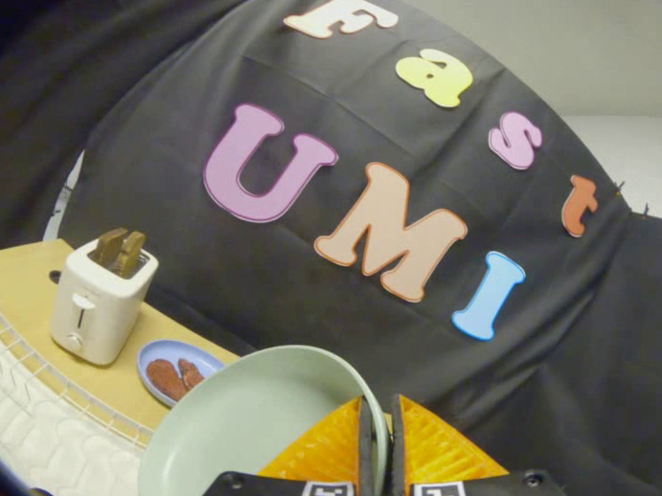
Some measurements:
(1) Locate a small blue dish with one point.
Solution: (177, 369)
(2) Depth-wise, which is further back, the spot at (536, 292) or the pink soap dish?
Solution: I can't see the pink soap dish here.
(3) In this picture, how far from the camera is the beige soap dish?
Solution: No beige soap dish in view, so I can't say.
